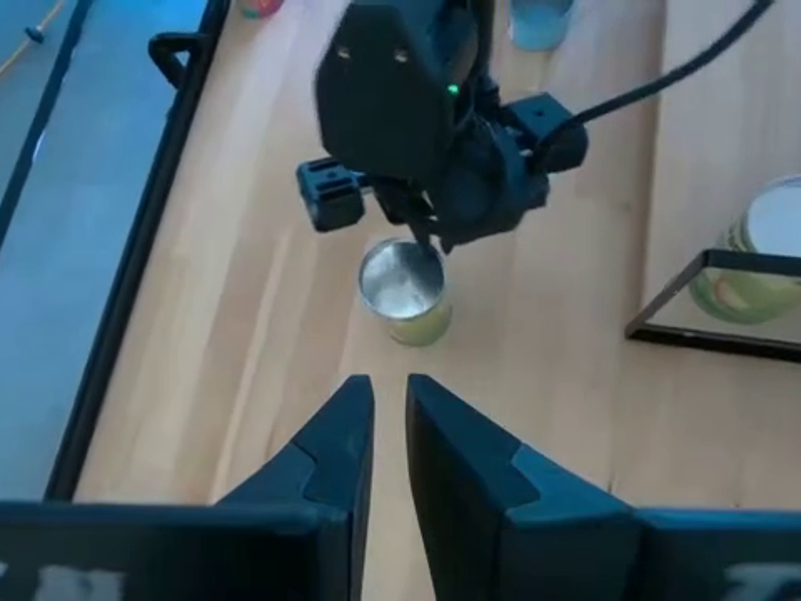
### In this image, is the can near x=403, y=267 narrower than 13 cm? Format: JSON
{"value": true}

